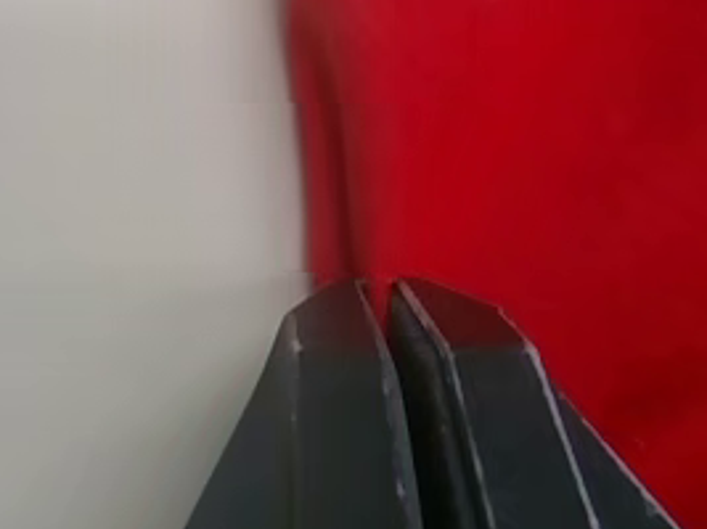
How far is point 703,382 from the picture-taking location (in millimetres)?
103

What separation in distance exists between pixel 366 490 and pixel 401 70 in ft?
0.183

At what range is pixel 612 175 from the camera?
113mm

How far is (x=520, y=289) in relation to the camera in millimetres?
104

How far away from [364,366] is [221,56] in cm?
5.7

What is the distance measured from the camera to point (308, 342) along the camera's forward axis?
7.6cm

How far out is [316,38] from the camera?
0.114 metres

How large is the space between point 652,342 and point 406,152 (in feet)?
0.099

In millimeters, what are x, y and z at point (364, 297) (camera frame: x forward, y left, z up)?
(84, -1, -3)

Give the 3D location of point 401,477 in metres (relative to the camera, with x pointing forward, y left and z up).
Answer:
(0.065, -0.003, -0.013)

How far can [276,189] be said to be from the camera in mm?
112

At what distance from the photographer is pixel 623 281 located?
0.349 feet

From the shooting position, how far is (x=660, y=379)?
103mm

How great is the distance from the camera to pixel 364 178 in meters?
0.102

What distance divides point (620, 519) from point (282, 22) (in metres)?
0.075

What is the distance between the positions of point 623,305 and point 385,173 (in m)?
0.027

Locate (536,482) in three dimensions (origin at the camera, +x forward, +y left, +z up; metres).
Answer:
(0.065, -0.011, -0.013)
